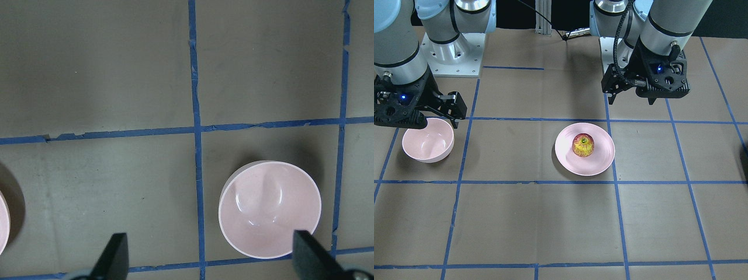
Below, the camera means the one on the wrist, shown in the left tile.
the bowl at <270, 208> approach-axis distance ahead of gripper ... 28.6 cm
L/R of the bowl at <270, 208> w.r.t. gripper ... Right
